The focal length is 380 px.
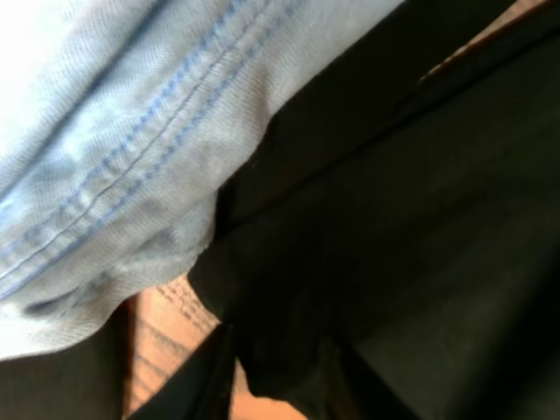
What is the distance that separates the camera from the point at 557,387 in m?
0.106

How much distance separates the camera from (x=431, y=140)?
3.44 inches

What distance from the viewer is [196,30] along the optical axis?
0.226ft

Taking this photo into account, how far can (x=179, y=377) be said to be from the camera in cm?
6.7

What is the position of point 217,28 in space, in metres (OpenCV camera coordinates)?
(-0.011, -0.033, 0.069)

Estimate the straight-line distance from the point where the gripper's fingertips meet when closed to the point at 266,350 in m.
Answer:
0.015

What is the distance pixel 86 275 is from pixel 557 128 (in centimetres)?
11.1

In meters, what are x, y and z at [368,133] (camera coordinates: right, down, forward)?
(0.020, -0.018, 0.087)

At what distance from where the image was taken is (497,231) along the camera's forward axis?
93 mm

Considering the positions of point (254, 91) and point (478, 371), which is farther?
point (478, 371)

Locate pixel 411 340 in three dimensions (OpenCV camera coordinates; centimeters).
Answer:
(3.7, 3.6, 10.6)

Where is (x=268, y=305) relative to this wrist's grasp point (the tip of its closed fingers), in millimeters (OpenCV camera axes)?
(-3, -8, 9)

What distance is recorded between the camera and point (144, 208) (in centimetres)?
8.4

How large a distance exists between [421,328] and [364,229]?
0.111 ft

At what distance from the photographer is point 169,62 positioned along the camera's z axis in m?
0.071

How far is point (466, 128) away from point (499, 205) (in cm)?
2.1

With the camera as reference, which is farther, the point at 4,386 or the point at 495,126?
the point at 4,386

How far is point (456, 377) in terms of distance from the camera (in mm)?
109

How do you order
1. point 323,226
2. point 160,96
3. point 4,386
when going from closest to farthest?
point 160,96 < point 323,226 < point 4,386

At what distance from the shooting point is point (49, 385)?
0.420 ft

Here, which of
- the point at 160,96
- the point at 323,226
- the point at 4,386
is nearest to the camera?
the point at 160,96

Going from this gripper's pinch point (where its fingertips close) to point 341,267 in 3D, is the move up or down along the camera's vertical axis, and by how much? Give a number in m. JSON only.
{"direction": "up", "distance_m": 0.019}

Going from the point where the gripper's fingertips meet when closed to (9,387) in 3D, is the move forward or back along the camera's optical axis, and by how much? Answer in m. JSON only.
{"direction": "forward", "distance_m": 0.035}

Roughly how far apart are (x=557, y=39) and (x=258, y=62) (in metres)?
0.062

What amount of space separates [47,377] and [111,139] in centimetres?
9.7

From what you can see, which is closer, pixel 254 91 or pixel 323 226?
pixel 254 91
